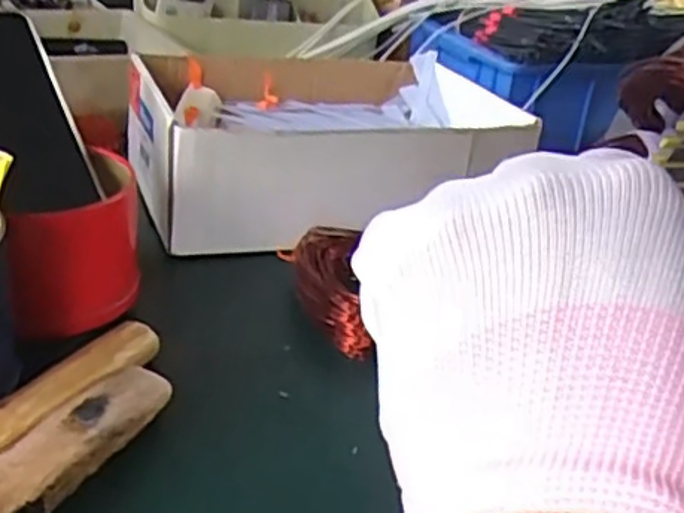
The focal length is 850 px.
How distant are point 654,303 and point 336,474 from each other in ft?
0.63

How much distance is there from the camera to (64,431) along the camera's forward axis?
0.32 m

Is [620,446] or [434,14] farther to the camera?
[434,14]

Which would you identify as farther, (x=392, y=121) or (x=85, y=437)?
(x=392, y=121)

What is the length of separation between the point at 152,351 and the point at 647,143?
23.4 cm

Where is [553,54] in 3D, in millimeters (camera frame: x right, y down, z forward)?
(177, -169, 712)

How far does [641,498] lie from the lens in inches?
6.47

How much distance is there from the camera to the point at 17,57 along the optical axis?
45.9 cm

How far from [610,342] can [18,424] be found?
23.5 centimetres

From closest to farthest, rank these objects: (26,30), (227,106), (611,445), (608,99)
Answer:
(611,445)
(26,30)
(227,106)
(608,99)

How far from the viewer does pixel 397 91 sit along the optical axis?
0.70 meters

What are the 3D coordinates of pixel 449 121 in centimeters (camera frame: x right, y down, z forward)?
(8.3, -10.4, 66.0)

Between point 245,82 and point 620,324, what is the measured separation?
50.7 centimetres

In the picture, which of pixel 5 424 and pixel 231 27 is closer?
pixel 5 424

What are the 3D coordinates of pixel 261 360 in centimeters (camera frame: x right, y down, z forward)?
(-4.0, 5.1, 42.3)

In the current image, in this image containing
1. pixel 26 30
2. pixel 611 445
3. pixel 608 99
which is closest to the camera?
pixel 611 445

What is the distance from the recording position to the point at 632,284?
187 millimetres

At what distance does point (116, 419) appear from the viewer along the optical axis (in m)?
0.33

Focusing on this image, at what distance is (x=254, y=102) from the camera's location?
651 millimetres

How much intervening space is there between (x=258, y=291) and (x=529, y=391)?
0.33 m

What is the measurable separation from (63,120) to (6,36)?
0.06 m

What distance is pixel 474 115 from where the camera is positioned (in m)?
0.63

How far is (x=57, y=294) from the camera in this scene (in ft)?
1.31
